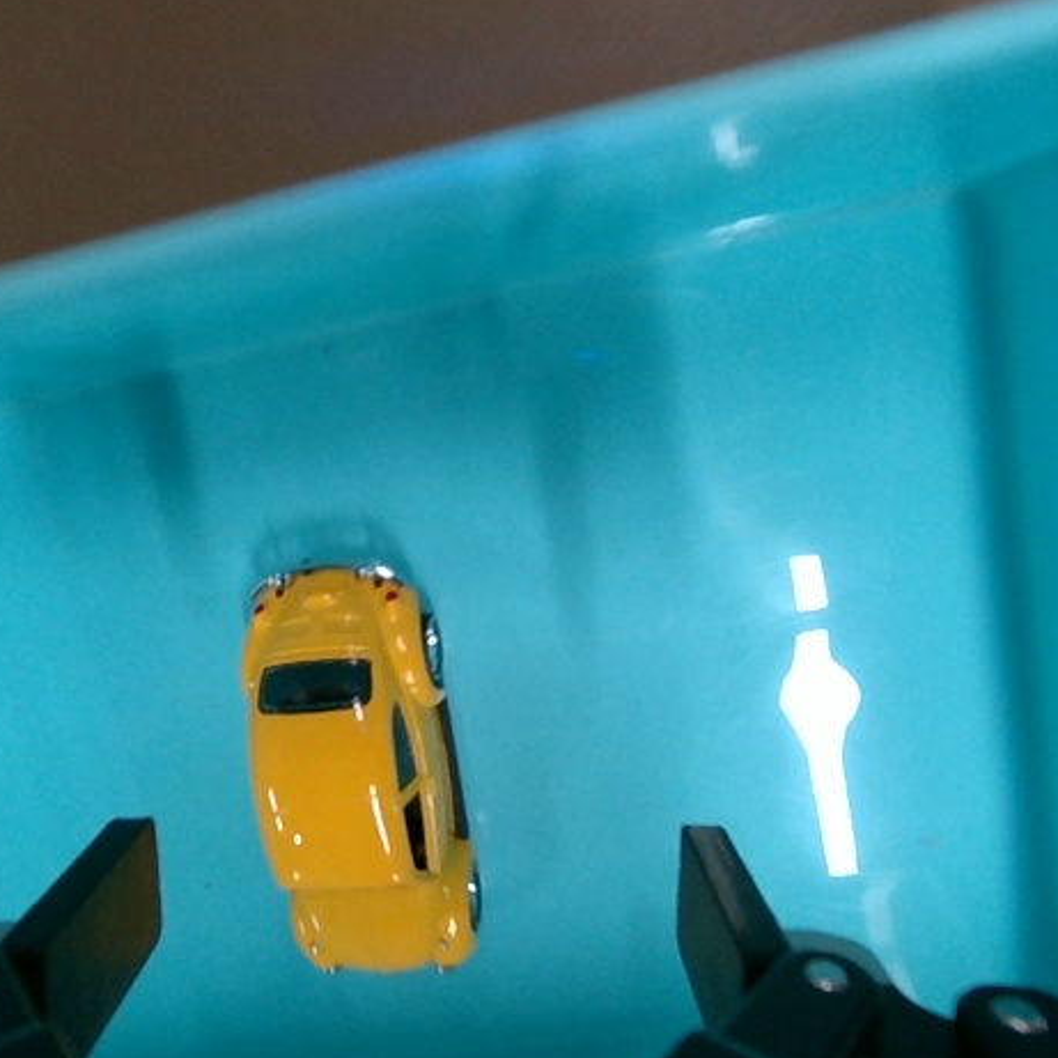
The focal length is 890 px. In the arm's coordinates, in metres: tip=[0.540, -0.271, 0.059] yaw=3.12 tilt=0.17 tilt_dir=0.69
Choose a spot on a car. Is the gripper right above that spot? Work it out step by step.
Car: pixel (359, 767)
Where the gripper would land: (473, 699)
Gap right in the image ≈ -0.020 m
Gap up in the image ≈ 0.000 m
Image right, in the arm's axes = (cos(yaw), sin(yaw)) = (cos(3.12), sin(3.12)) = (-1.000, 0.022)
Image up, in the arm's axes = (-sin(yaw), cos(yaw)) = (-0.022, -1.000)
Move = gap right * image right + gap up * image up = -0.020 * (-1.000, 0.022) + 0.000 * (-0.022, -1.000) = (0.020, 0.000) m
Target = tip + move = (0.540, -0.271) + (0.020, 0.000) = (0.560, -0.271) m
Distance to move = sqrt(0.020^2 + 0.000^2) = 0.02000 m
Lined up (within 0.02 m)? 0.02000 >= 0.02, so no
